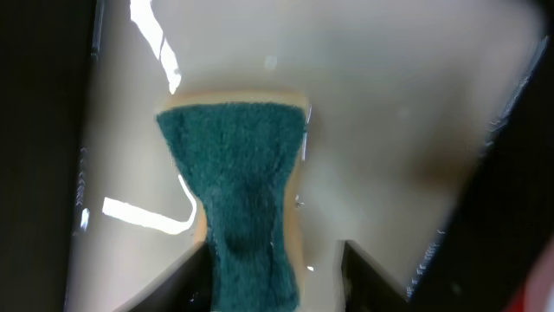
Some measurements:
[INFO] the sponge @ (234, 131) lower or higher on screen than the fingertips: higher
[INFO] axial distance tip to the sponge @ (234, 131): 17 mm
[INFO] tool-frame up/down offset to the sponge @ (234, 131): 39 mm up
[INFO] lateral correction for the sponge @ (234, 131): left
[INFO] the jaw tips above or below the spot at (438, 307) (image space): above
